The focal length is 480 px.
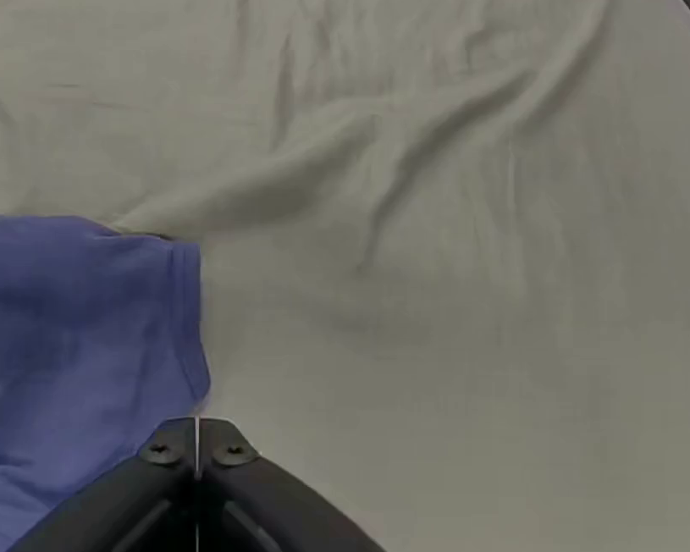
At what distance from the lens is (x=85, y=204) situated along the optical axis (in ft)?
0.804

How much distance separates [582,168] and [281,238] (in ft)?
0.796

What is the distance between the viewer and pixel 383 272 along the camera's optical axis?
0.269m

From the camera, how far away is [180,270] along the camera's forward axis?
0.234 metres

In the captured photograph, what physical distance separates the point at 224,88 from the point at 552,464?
31.0 cm

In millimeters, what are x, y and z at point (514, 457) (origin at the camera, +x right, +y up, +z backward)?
(93, -94, -240)

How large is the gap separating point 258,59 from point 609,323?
30.3 cm

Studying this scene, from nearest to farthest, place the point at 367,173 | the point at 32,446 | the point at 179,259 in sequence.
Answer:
1. the point at 32,446
2. the point at 179,259
3. the point at 367,173

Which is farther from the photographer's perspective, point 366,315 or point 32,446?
point 366,315

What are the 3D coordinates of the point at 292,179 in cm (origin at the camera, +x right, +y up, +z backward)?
(-3.0, 5.7, -28.2)

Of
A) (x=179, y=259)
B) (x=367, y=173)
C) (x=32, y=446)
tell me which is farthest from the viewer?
(x=367, y=173)

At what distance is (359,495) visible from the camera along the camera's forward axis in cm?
21.6

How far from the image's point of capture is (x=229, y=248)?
254 millimetres

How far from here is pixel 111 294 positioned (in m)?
0.219

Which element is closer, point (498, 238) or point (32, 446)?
point (32, 446)

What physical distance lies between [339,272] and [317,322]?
1.22 inches

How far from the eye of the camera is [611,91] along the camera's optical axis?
41.3cm

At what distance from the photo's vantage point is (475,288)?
0.277 m

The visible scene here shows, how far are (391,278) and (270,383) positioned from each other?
0.088 meters

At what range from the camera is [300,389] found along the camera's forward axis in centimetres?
23.1

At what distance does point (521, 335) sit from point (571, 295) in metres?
0.050

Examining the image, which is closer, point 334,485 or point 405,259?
point 334,485

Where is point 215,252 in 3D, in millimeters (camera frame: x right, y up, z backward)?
(-69, 12, -251)
